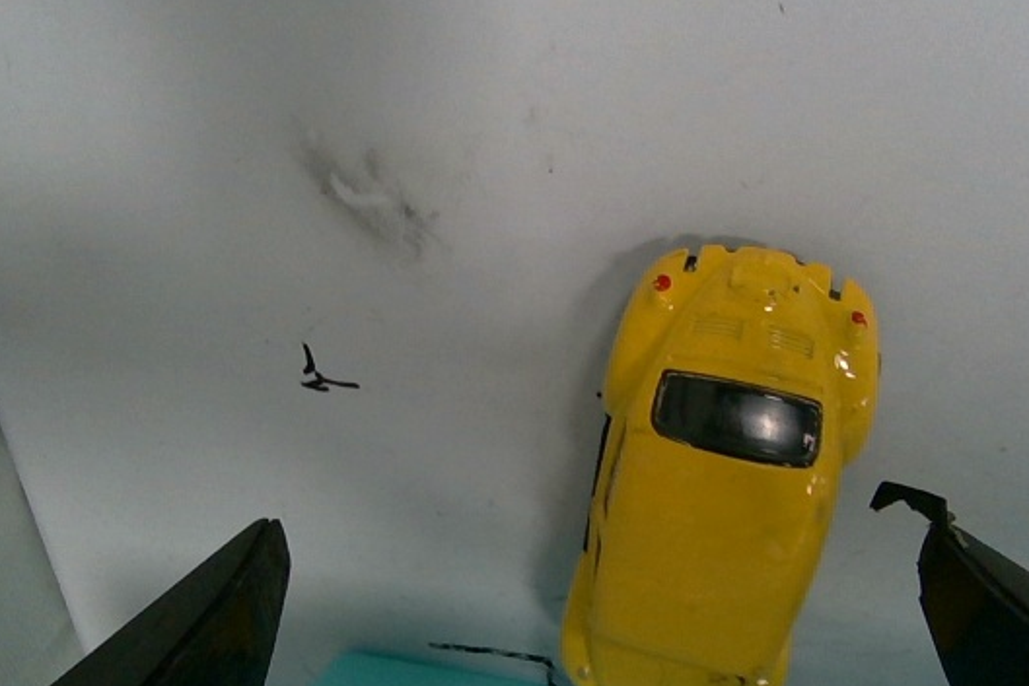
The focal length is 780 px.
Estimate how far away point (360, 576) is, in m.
0.202
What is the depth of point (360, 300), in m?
0.168
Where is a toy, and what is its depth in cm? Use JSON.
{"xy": [744, 368], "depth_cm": 12.4}
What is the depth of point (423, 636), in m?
0.205
